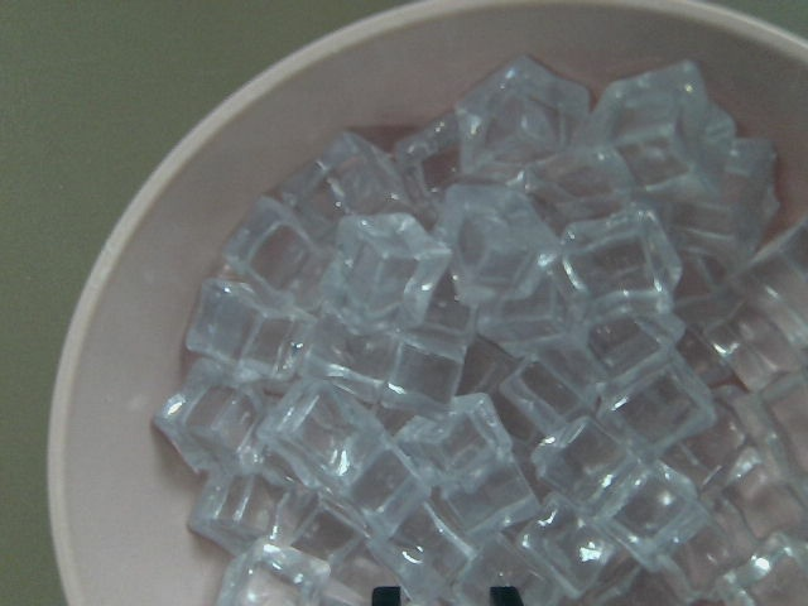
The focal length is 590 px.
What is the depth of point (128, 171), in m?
0.214
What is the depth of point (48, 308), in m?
0.222
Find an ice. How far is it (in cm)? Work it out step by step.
Position in the image: (385, 270)
Endpoints: (368, 332), (402, 213)
Span in the image = sqrt((402 - 368)^2 + (332 - 213)^2) = 124 px
True span ≈ 3.5 cm
Depth = focal length * true span / span in the image = 590 * 3.5 / 124 = 16.7 cm
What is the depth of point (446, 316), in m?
0.166
